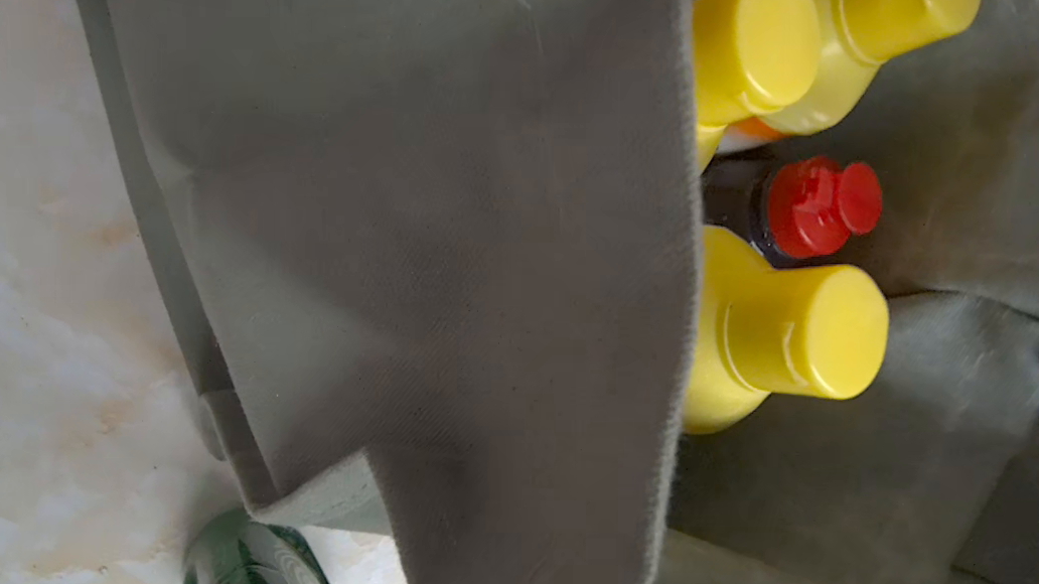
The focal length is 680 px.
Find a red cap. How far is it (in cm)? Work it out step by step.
Position in the image: (827, 200)
Endpoints: (766, 207), (881, 207)
Size in the image = 881 - 766 = 115 px
Real size ≈ 3.7 cm
Distance from the camera = focal length · real size / size in the image = 680 · 3.7 / 115 = 21.9 cm
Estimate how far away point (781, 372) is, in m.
0.153
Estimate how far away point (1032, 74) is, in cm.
18.3
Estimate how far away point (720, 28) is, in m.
0.142
